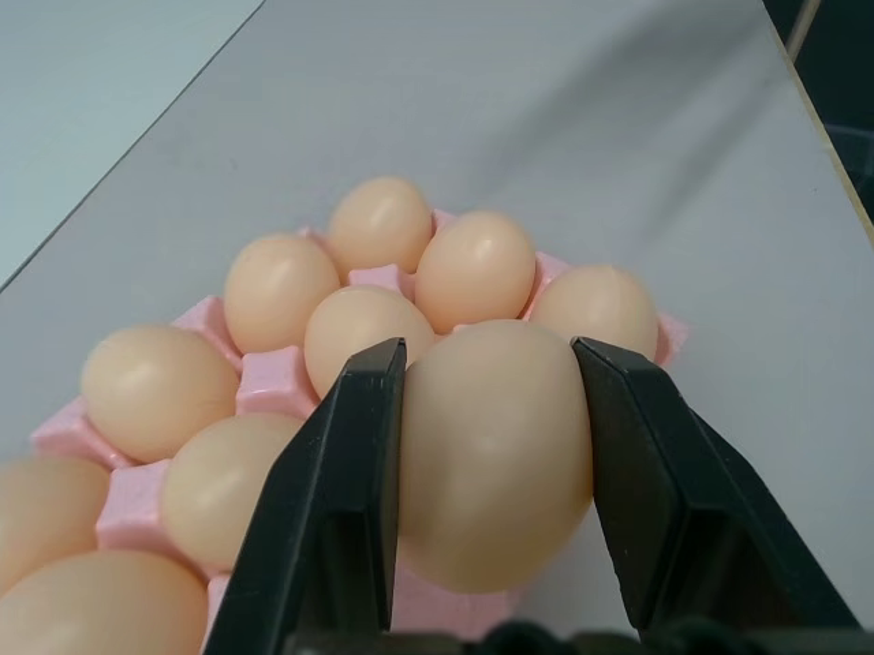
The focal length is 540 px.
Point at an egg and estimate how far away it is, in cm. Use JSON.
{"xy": [496, 442], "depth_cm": 8.0}
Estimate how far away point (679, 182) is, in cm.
23.6
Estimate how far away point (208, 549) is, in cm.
11.0
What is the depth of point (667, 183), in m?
0.236
